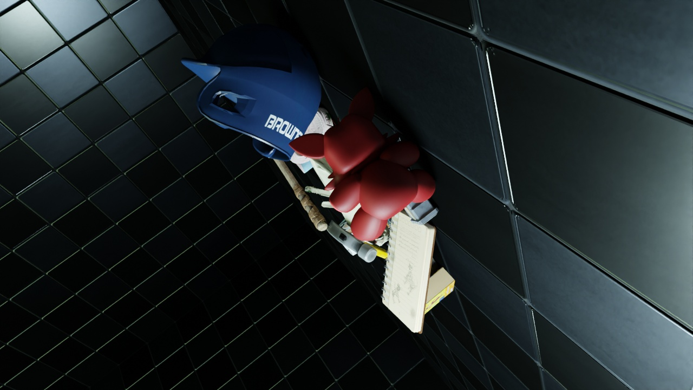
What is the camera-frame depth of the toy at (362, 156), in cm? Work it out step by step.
Edge pixels: (352, 98), (427, 200)
True size across the line of sight ≈ 19.6 cm
Size in the image = √((427 − 352)² + (200 − 98)²) = 127 px
Focal length ≈ 500 px
Depth = focal length × true size / size in the image = 500 × 19.6 / 127 = 77.2 cm
